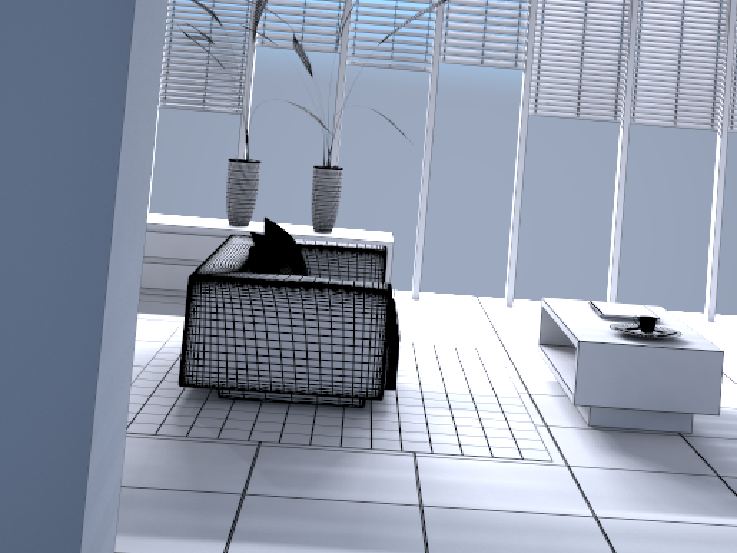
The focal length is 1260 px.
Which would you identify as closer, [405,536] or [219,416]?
[405,536]

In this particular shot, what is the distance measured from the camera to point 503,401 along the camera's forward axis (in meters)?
6.12

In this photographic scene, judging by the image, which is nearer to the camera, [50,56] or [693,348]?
[50,56]

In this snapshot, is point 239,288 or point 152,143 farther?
point 239,288

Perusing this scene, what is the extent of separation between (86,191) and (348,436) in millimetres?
2843

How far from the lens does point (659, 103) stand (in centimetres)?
891

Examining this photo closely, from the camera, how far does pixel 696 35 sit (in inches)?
348

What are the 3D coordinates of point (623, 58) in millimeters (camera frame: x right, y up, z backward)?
(1822, 1537, -8848)

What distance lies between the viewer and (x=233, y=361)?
5.64 m

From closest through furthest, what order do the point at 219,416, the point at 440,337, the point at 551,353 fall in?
the point at 219,416
the point at 551,353
the point at 440,337

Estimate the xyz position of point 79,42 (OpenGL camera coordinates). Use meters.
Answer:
(-0.60, 0.48, -2.62)

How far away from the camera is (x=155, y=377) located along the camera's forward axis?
6105 mm

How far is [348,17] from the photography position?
868 cm

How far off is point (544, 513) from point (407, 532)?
1.82ft

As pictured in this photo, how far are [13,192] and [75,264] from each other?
194 mm

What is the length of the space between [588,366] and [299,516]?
5.89ft

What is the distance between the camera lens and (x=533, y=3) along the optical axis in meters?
8.67

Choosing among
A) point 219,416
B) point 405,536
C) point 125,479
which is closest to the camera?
point 405,536

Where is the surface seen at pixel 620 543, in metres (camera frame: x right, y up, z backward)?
(0.82, -0.85, -4.30)

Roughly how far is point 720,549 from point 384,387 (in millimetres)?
1788

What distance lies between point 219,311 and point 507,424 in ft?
4.41

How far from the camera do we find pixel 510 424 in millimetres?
5704

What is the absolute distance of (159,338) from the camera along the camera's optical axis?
700 cm
